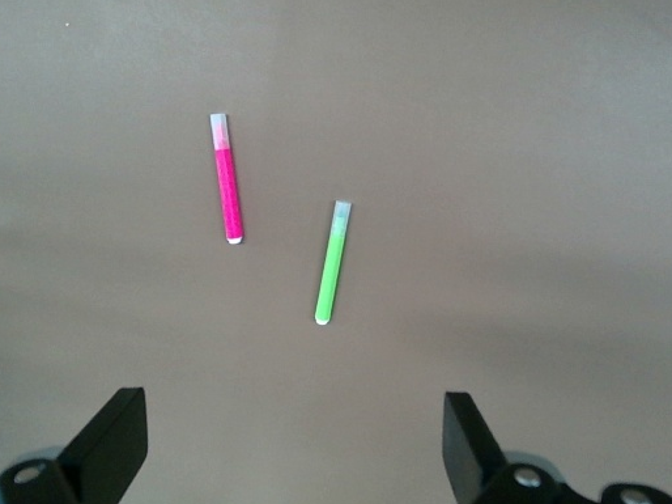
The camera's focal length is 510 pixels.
Query: To move the magenta-pink pen located at (x=230, y=207) farther from the frame's centre, would a right or left pan of the camera help?
Result: Right
Query: In which direction, rightward or leftward from the camera, would a sideways sweep of the magenta-pink pen located at (x=230, y=207) bring it into contact with the green pen located at (x=344, y=207)?
Result: Rightward
